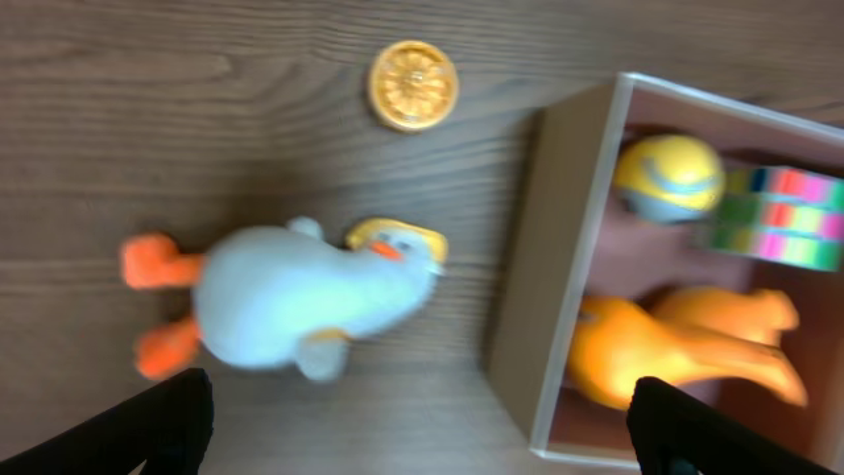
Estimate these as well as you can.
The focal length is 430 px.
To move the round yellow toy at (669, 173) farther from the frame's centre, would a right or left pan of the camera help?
left
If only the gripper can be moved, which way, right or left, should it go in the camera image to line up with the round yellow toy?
right
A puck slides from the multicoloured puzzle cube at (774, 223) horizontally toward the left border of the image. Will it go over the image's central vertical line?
yes
